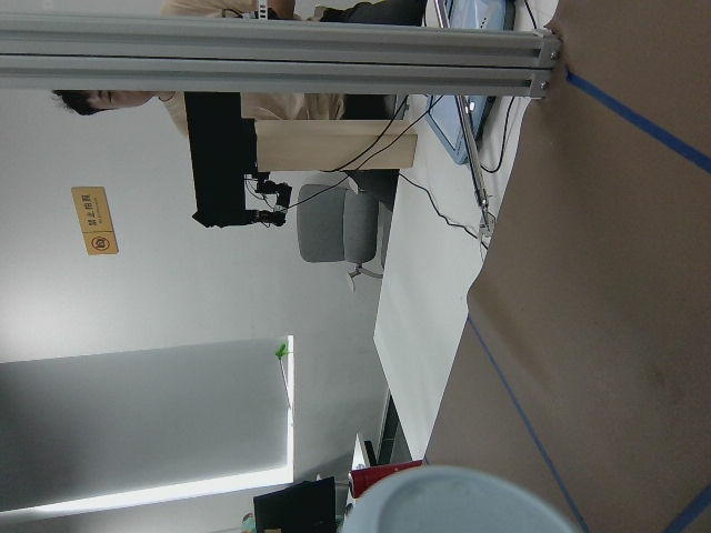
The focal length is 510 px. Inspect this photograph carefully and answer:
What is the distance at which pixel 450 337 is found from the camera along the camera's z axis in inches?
45.49

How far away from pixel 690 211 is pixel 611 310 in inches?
5.10

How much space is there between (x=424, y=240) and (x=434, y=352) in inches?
10.86

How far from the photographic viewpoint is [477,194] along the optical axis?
0.901 meters

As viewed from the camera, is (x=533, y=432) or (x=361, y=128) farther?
(x=361, y=128)

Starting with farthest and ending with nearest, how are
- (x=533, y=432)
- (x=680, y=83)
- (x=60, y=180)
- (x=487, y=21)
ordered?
(x=60, y=180) → (x=487, y=21) → (x=533, y=432) → (x=680, y=83)

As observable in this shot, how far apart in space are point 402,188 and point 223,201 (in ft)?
1.572

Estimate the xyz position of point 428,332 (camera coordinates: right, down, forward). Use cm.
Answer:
(18.0, 17.1, 129.3)

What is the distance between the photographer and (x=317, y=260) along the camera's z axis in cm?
272.0

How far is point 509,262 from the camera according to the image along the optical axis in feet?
2.244

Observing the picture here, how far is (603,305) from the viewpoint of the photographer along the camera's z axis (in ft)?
1.680

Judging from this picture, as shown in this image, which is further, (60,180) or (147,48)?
(60,180)

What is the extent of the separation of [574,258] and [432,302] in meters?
0.704

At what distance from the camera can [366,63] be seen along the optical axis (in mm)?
513

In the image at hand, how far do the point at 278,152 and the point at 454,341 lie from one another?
607 millimetres

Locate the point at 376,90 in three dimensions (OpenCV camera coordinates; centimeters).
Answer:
(2.0, -18.0, 53.0)

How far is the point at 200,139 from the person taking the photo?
117.5 cm

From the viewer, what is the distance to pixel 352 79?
51.9 cm

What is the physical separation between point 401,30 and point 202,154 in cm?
79.8

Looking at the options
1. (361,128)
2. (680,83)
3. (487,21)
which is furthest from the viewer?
(361,128)

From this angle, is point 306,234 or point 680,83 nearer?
point 680,83

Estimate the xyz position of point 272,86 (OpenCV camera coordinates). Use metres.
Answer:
(-0.083, -0.176, 0.506)

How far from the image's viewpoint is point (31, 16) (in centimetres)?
43.2
